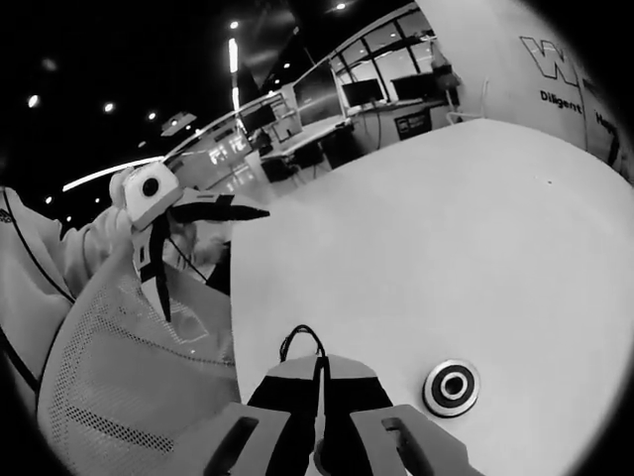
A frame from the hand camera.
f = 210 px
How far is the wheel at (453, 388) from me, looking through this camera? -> 94mm.
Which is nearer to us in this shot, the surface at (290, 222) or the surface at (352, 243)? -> The surface at (352, 243).
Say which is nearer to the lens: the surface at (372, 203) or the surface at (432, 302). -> The surface at (432, 302).
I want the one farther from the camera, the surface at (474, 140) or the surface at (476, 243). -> The surface at (474, 140).
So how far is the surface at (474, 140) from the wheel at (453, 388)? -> 648mm.
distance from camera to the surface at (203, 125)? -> 3959mm.
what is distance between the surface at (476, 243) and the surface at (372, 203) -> 187mm.
